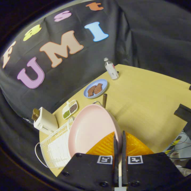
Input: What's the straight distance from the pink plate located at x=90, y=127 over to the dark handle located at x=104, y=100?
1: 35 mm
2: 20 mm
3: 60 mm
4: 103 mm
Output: 4
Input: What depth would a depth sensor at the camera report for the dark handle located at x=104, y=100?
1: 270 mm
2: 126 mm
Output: 1
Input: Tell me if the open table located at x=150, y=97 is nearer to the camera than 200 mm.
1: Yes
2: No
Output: 2
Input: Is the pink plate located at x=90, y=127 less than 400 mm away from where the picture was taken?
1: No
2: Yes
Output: 2
